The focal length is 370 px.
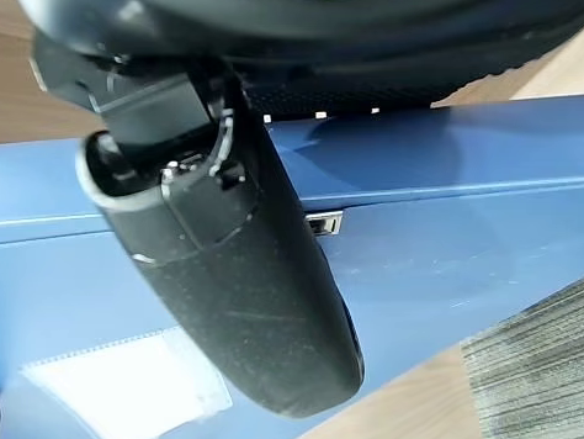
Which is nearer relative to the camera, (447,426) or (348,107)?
(348,107)

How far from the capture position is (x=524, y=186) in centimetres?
8.9

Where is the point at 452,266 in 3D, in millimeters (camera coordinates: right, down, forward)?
(47, 14, 107)

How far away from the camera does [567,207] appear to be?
97 mm

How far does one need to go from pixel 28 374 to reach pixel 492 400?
2.625 ft

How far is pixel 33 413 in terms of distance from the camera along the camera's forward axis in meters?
0.13

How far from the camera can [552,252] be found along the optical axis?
111mm

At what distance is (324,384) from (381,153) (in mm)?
54

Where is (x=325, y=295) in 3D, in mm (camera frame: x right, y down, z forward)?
(6, 14, 67)

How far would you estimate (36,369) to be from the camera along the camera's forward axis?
113 millimetres

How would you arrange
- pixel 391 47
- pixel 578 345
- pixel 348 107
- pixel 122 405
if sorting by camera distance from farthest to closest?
pixel 578 345 > pixel 122 405 > pixel 348 107 > pixel 391 47

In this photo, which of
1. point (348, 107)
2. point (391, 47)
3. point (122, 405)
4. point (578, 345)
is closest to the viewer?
point (391, 47)

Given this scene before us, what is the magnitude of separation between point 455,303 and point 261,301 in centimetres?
8.5

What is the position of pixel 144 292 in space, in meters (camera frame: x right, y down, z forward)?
(-0.039, 0.019, 0.101)

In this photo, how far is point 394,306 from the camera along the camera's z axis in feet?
0.38

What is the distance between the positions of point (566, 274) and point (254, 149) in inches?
5.17

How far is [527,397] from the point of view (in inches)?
25.31

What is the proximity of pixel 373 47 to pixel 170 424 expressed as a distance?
156mm

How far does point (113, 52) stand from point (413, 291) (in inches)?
3.84

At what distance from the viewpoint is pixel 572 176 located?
91mm

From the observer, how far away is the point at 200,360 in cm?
13.1

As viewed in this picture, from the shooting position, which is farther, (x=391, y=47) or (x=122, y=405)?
(x=122, y=405)

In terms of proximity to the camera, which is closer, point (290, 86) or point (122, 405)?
point (290, 86)
